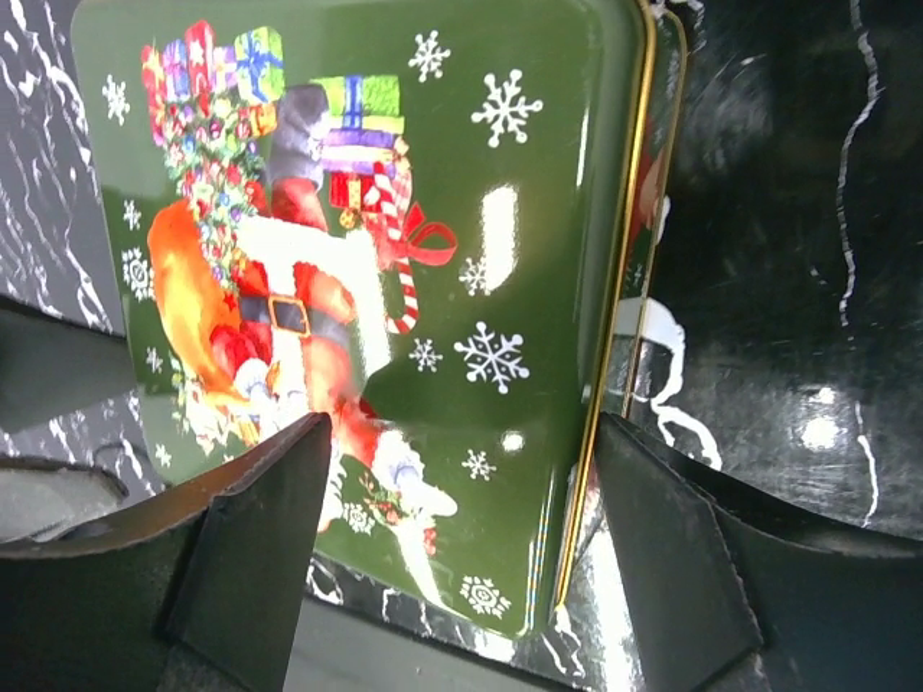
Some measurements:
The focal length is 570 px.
How much more forward travel do the fingers need to be level with the lid at pixel (433, 218) in millimeters?
21
How far is the lid at pixel (433, 218) displaced sideways from the gripper fingers in millimeters? Use signs: + is right.
-6
